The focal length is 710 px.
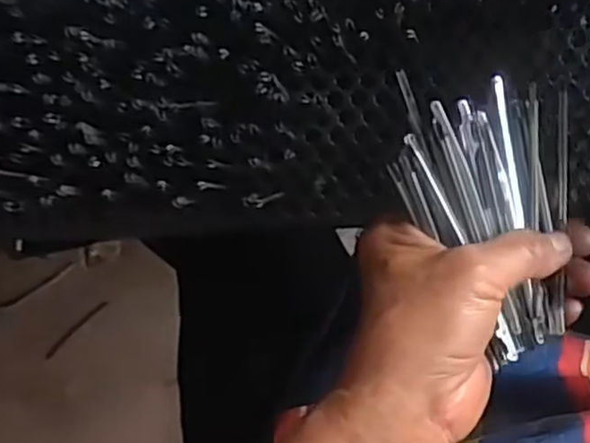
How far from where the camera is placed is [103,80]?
1.146ft

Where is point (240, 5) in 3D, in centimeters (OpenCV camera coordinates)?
(-1.9, -9.4, 33.4)

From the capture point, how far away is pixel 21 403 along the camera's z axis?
1.02 meters

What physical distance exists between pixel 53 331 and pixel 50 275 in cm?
7.1

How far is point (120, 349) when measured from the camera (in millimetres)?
1010

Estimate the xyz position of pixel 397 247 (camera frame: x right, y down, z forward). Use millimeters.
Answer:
(44, 11, 297)

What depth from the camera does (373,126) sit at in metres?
0.37

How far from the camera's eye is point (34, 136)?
0.36 metres

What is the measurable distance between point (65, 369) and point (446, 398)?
2.706 ft

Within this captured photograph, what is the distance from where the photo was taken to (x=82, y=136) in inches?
13.89

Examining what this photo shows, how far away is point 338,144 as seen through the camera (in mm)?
370

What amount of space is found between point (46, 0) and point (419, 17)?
0.533 feet

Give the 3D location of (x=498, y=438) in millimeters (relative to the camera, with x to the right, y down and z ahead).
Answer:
(95, 103, 322)

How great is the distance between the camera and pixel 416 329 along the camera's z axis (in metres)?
0.27

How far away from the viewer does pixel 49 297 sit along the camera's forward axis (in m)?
1.00

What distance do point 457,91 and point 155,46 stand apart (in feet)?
0.46
